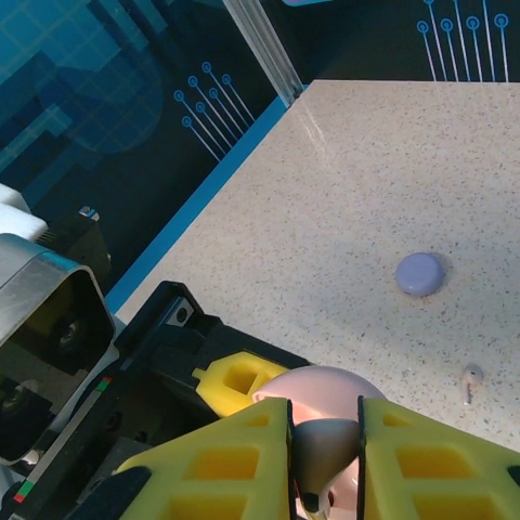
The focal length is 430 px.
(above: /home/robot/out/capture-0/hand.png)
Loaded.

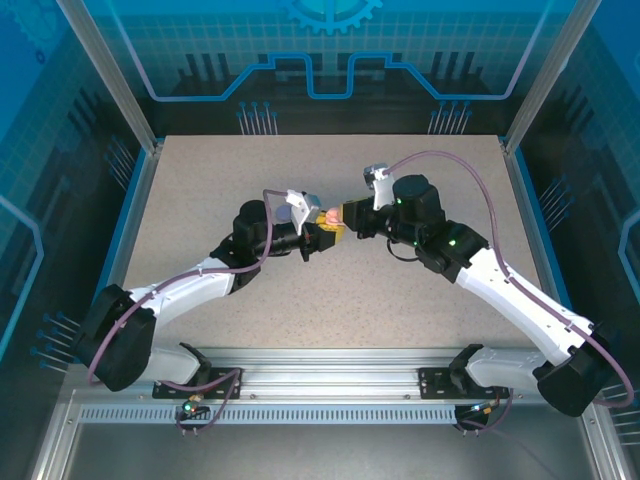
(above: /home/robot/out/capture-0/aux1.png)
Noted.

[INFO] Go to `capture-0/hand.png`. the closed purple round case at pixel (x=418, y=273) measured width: 5.0 cm.
